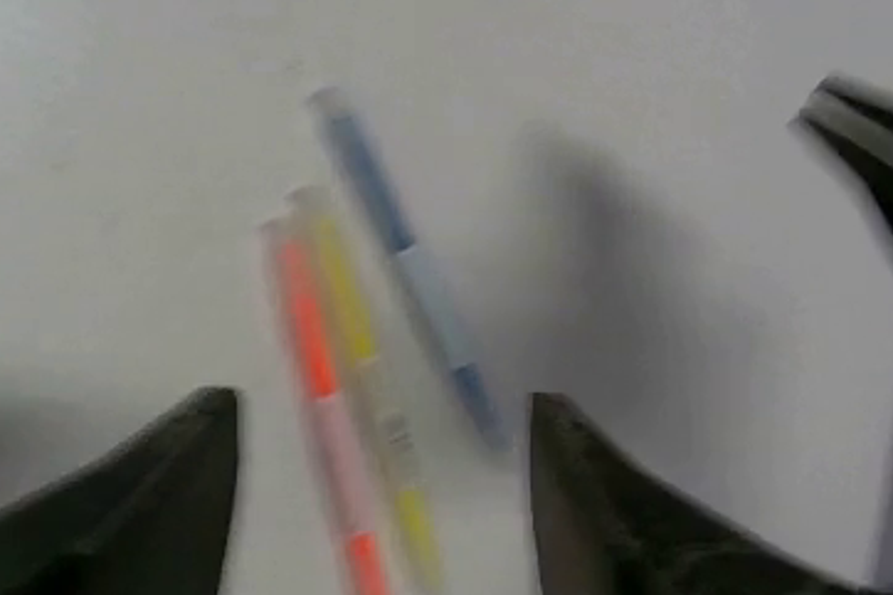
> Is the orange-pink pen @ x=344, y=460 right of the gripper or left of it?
left
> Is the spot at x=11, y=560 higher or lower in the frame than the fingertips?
lower
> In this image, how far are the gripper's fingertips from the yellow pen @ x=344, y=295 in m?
0.135 m
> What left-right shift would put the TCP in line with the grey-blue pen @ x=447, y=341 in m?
right: 0.015 m
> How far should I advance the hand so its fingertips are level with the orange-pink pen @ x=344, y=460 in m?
0.068 m
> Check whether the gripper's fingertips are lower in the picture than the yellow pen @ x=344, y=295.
yes
